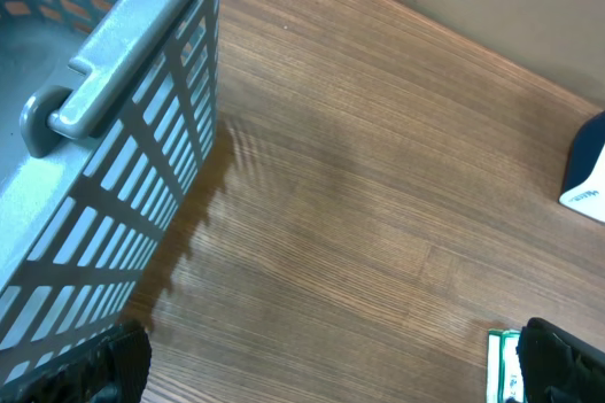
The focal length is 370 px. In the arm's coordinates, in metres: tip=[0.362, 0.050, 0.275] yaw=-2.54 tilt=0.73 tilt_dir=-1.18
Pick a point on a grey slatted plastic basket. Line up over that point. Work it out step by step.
Grey slatted plastic basket: at (103, 93)
Where the gripper would land: (281, 312)
Offset right in the picture ~ -0.067 m
Offset up in the picture ~ 0.067 m
Picture right, in the arm's axes = (cos(yaw), sin(yaw)) = (cos(-2.54), sin(-2.54)) = (-0.824, -0.566)
Picture up, in the arm's axes = (-sin(yaw), cos(yaw)) = (0.566, -0.824)
Move = offset right * picture right + offset up * picture up = -0.067 * (-0.824, -0.566) + 0.067 * (0.566, -0.824) = (0.093, -0.017) m
New position = tip + move = (0.362, 0.050) + (0.093, -0.017) = (0.455, 0.033) m
Length of the move = sqrt(0.093**2 + (-0.017)**2) = 0.095 m
Lined up before moving (within 0.02 m)? 0.095 >= 0.02, so no
